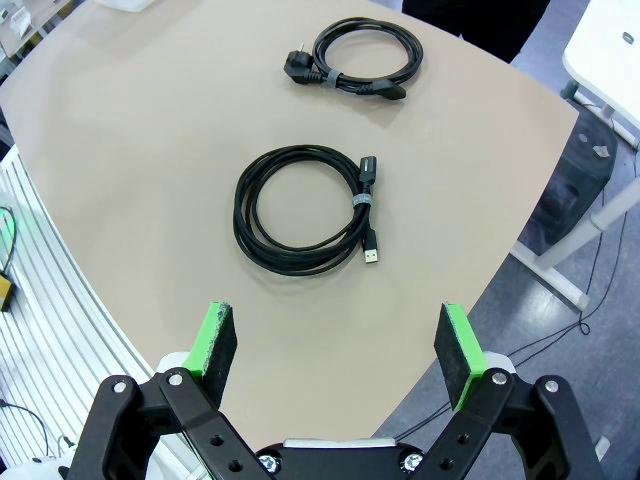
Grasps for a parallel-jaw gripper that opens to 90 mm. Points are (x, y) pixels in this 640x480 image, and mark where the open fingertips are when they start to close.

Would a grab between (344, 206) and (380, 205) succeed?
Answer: Yes

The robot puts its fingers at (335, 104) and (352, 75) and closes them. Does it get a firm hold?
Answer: Yes

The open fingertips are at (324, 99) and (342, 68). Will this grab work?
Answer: Yes

